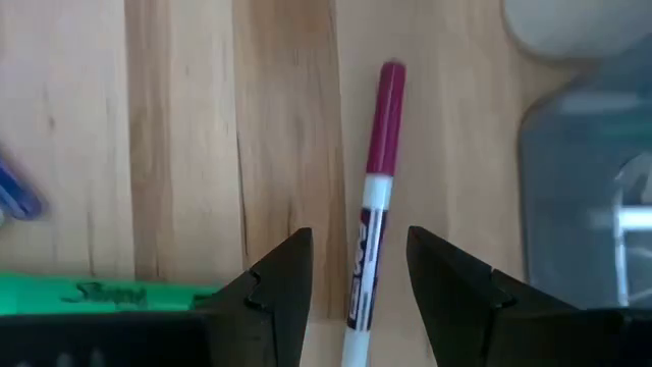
(1) So how far away from us is the magenta cap @ 386,122 in this picture in meters? Digits only.
Solution: 0.135
(2) What is the depth value of the spot at 552,64 in meters? Digits only.
Solution: 0.148
(3) is the camera less than 0.2 metres away from the green highlighter @ 97,296
Solution: Yes.
(4) Kindly provide the distance between the spot at 598,128 and the green highlighter @ 97,296. Measure in meters. Digits only.
Solution: 0.209
(5) camera to the spot at 599,121 distance pls
Measure in meters. Digits only.
Solution: 0.135
(6) More than 0.1 metres between the camera and the spot at 233,98?
Solution: Yes.
(7) What's the z-distance of the spot at 129,242 from the camera in meters? Digits only.
Solution: 0.136
